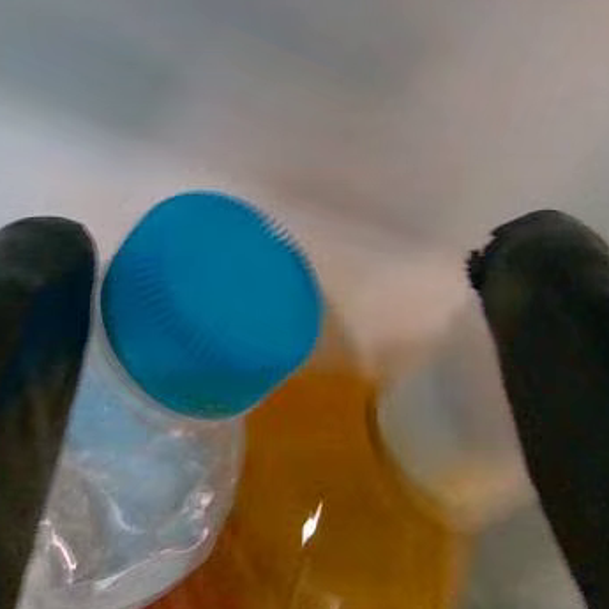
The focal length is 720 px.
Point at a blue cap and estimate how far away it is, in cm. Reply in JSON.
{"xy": [209, 302], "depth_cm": 9.2}
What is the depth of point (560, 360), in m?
0.08
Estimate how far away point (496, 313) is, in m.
0.10
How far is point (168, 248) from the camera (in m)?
0.10
